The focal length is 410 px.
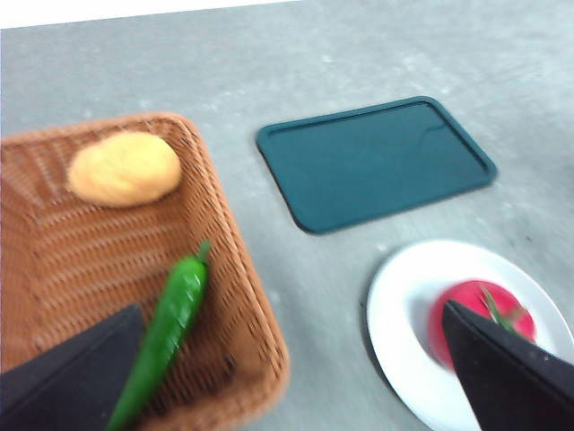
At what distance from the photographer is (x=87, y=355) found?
95mm

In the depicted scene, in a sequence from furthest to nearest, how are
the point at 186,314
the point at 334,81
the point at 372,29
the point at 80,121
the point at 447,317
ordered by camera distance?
1. the point at 372,29
2. the point at 334,81
3. the point at 80,121
4. the point at 186,314
5. the point at 447,317

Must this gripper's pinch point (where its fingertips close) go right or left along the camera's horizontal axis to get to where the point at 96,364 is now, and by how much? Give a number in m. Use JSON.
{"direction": "left", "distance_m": 0.048}

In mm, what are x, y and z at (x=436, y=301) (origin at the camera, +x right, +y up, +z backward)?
(124, -74, -356)

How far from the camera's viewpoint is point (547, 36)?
0.756 m

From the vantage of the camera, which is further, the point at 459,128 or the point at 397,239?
the point at 459,128

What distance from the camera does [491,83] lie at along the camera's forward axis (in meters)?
0.634

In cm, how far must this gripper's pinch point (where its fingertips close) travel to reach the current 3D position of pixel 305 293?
26.0

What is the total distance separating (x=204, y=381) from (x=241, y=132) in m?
0.296

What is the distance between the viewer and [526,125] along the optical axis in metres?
0.581

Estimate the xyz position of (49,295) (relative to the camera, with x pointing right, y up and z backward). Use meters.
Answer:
(-0.200, -0.065, -0.335)

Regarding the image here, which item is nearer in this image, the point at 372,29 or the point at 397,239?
the point at 397,239

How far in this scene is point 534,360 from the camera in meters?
0.085

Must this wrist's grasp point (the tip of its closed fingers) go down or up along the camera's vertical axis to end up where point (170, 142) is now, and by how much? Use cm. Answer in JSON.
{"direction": "up", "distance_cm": 10.3}

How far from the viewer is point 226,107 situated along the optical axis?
1.721 feet

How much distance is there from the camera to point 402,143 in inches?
20.45

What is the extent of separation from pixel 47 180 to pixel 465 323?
40.2 centimetres

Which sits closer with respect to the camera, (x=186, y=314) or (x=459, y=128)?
(x=186, y=314)

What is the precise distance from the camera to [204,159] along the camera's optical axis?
37.8cm

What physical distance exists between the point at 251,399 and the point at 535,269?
0.333 m

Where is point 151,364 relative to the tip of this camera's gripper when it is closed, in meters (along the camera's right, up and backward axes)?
(-0.101, -0.074, -0.164)

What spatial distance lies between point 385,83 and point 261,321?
1.447 feet

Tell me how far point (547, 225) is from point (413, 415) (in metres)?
0.282

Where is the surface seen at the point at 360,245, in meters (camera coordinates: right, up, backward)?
(0.069, -0.030, -0.420)

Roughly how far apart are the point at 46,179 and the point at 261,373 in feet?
0.914

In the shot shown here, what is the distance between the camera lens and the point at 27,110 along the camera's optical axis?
47.4 cm

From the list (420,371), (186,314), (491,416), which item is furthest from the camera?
(420,371)
